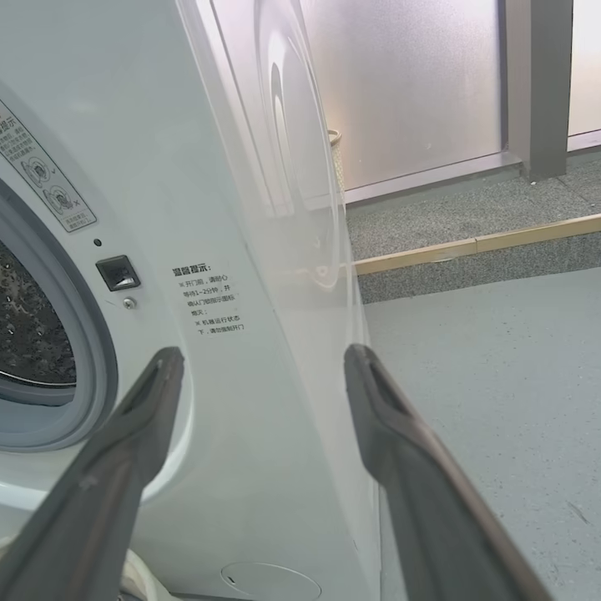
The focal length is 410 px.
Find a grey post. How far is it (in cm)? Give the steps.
Pixel: (532, 84)
Endpoints: (507, 91), (569, 91)
Size in the image = 569 - 507 = 62 px
True size: about 13.6 cm
Distance = focal length * true size / size in the image = 410 * 13.6 / 62 = 89.9 cm
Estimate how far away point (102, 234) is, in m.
0.255
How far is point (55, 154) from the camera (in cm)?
22.9
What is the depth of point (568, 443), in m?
0.576
